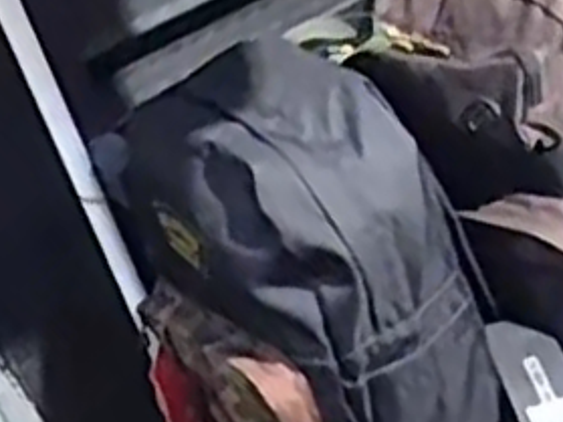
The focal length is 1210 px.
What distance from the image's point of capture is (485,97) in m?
0.97

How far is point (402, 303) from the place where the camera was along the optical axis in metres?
0.93

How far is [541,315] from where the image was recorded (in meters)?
1.05

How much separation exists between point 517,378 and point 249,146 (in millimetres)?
315

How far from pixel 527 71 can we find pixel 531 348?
0.25 m

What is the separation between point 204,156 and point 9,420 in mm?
408

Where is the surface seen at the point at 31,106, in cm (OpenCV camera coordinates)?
(-22.0, -9.3, 110.8)

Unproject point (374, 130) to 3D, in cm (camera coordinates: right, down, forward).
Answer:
(7.0, -6.0, 90.5)

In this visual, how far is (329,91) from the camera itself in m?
0.93

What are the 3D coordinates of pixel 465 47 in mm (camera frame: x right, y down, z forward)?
(148, -132, 966)

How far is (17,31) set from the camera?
108.0cm

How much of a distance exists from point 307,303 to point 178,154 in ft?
0.51

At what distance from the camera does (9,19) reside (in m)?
1.07

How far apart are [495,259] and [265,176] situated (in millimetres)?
255

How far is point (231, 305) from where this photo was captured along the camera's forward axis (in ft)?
3.19

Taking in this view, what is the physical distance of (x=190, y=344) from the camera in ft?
3.51

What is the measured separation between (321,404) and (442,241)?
0.16 m

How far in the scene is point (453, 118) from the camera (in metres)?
0.99
